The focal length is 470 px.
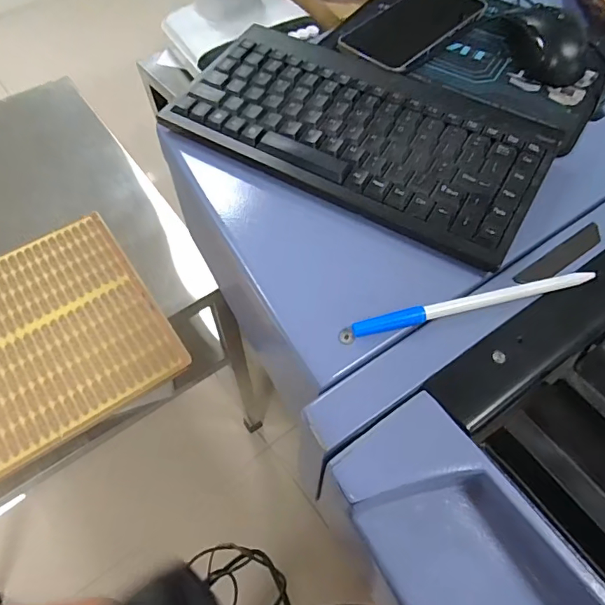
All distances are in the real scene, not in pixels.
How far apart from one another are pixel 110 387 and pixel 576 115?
1.858 feet

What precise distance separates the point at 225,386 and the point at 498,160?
3.221ft

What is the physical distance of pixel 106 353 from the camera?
0.600m

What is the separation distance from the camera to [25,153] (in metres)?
0.822

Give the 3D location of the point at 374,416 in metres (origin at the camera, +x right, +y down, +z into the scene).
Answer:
(0.042, 0.067, 0.279)

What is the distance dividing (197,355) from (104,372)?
0.229 m

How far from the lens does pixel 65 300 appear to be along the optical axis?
643mm

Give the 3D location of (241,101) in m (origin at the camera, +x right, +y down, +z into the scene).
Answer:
(-0.051, -0.166, 0.393)

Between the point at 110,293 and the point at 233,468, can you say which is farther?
the point at 233,468

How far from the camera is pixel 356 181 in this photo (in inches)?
13.81

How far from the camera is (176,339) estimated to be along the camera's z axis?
0.608 m

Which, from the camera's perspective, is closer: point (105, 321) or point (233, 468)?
point (105, 321)

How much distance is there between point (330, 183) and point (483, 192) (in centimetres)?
11.0

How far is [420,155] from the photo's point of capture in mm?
360

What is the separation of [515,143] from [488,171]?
0.039 meters

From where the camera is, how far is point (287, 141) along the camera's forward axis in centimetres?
37.4

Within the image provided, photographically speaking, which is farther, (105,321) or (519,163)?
(105,321)

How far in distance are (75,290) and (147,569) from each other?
789mm

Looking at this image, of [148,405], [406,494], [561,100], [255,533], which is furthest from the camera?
[255,533]

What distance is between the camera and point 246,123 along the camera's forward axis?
38.2 centimetres

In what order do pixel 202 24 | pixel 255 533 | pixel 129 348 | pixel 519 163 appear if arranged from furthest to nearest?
pixel 255 533
pixel 202 24
pixel 129 348
pixel 519 163

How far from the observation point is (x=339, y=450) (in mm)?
269

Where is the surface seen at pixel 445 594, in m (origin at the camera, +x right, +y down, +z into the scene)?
(0.079, 0.162, 0.263)
